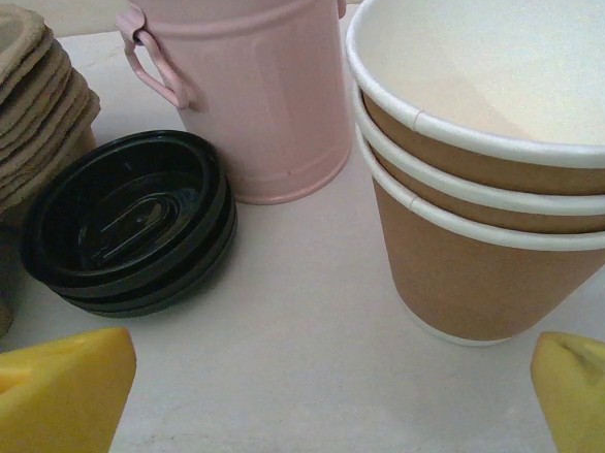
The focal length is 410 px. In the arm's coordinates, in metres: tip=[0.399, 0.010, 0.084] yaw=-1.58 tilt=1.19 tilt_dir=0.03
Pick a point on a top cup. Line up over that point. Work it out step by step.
Top cup: at (516, 71)
Going straight down, the gripper lands at: (352, 426)
Offset right in the image ≈ 0.062 m
Offset up in the image ≈ 0.086 m
Image right, in the arm's axes = (cos(yaw), sin(yaw)) = (cos(-1.58), sin(-1.58)) = (-0.009, -1.000)
Image up, in the arm's axes = (-sin(yaw), cos(yaw)) = (1.000, -0.009)
Move = offset right × image right + offset up × image up = 0.062 × (-0.009, -1.000) + 0.086 × (1.000, -0.009) = (0.085, -0.063) m
Target = tip + move = (0.399, 0.010) + (0.085, -0.063) = (0.484, -0.053) m
Distance to move = √(0.085² + (-0.063)²) = 0.106 m
Already lined up (within 0.02 m)? 0.106 ≥ 0.02, so no
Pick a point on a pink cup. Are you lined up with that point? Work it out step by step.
Pink cup: at (258, 71)
Going straight down, the gripper lands at: (352, 426)
Offset right in the image ≈ -0.030 m
Offset up in the image ≈ 0.113 m
Image right, in the arm's axes = (cos(yaw), sin(yaw)) = (cos(-1.58), sin(-1.58)) = (-0.009, -1.000)
Image up, in the arm's axes = (-sin(yaw), cos(yaw)) = (1.000, -0.009)
Move = offset right × image right + offset up × image up = -0.030 × (-0.009, -1.000) + 0.113 × (1.000, -0.009) = (0.113, 0.029) m
Target = tip + move = (0.399, 0.010) + (0.113, 0.029) = (0.512, 0.039) m
Distance to move = √(0.113² + 0.029²) = 0.117 m
Lined up (within 0.02 m)? 0.117 ≥ 0.02, so no
